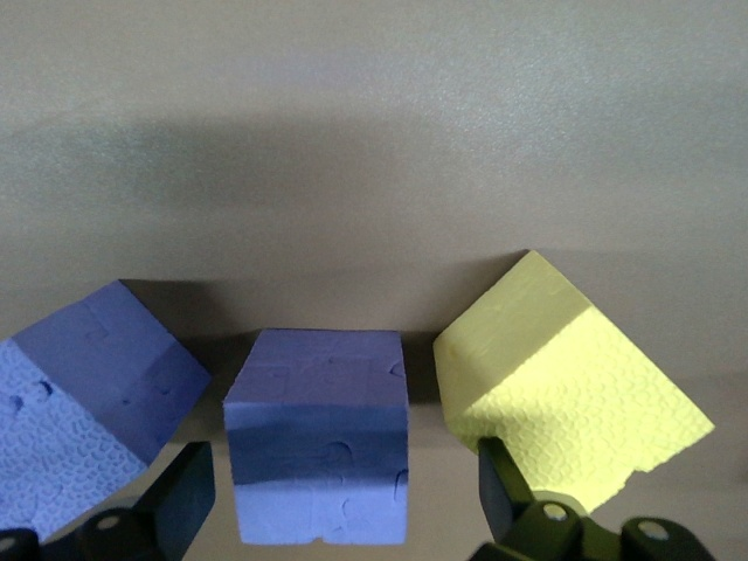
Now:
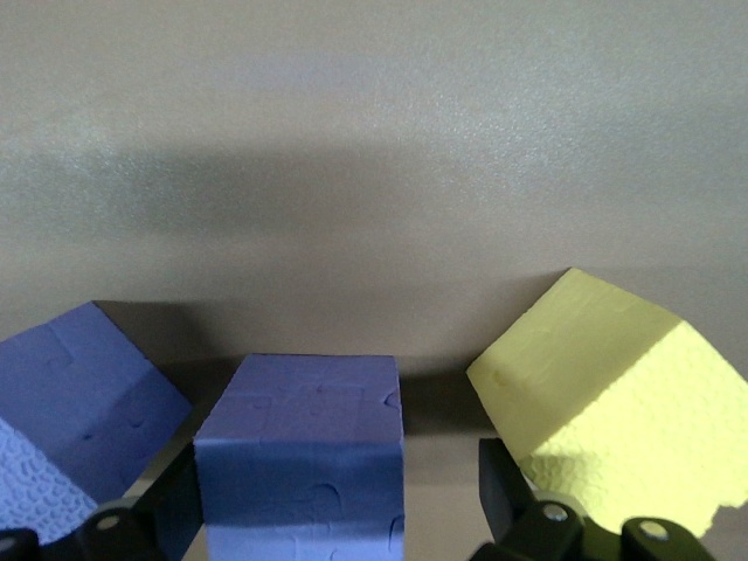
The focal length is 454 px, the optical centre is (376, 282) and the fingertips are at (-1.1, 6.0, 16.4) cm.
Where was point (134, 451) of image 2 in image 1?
[166, 415]
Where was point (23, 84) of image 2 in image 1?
[53, 77]
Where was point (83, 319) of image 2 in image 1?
[112, 296]
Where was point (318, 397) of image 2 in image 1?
[331, 367]
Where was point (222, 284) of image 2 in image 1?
[239, 264]
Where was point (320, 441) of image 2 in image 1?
[334, 405]
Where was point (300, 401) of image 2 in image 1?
[315, 370]
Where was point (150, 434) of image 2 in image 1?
[177, 400]
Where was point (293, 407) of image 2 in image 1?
[309, 375]
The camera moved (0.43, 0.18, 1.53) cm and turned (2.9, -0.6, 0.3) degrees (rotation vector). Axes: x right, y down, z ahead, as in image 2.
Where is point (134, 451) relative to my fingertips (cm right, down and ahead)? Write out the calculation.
Match in image 1: (166, 415)
Lens distortion: small
With the camera's turn undone = (166, 415) rotated by (-2.9, 0.6, -0.3) degrees = (169, 441)
Parallax in x = 169 - 134 = 35 px
Pixels from centre = 169 - 376 = -207 px
Depth = (focal length * move right - pixels from centre * move ahead) / parallax = (454 * 0.43 - (-207) * 1.53) / 35 = (195.22 - (-316.71)) / 35 = 511.93 / 35 = 14.6 cm
Right of the camera = (x - centre x) * depth / focal length = (134 - 376) * 14.6 / 454 = -7.8 cm
Down from the camera = (y - centre y) * depth / focal length = (451 - 282) * 14.6 / 454 = 5.4 cm
From the fingertips = (right, down, depth) - fingertips = (-7.8, 5.4, 14.6) - (-1.1, 6.0, 16.4) = (-6.7, -0.6, -1.8) cm
Between the fingers? no
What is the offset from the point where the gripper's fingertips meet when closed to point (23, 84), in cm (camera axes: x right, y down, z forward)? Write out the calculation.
Match in image 1: (53, 77)
Lens distortion: small
With the camera's turn undone = (53, 77) rotated by (-2.9, 0.6, -0.3) degrees = (66, 107)
Parallax in x = 66 - 23 = 43 px
Pixels from centre = 66 - 376 = -310 px
Depth = (focal length * move right - pixels from centre * move ahead) / parallax = (454 * 0.43 - (-310) * 1.53) / 43 = (195.22 - (-474.3)) / 43 = 669.52 / 43 = 15.6 cm
Right of the camera ≈ -12.3 cm
Down from the camera ≈ -6.9 cm
From the fingertips = (right, down, depth) - fingertips = (-12.3, -6.9, 15.6) - (-1.1, 6.0, 16.4) = (-11.2, -12.9, -0.8) cm
Between the fingers? no
